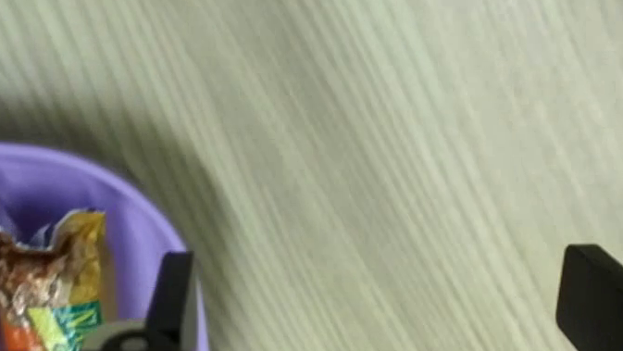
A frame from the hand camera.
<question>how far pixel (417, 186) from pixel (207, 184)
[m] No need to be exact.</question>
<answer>0.08</answer>
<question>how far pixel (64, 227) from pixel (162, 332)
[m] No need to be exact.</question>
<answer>0.12</answer>
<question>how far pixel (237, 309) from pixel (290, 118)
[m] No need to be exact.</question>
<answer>0.08</answer>
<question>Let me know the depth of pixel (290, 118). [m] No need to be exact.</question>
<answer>0.25</answer>
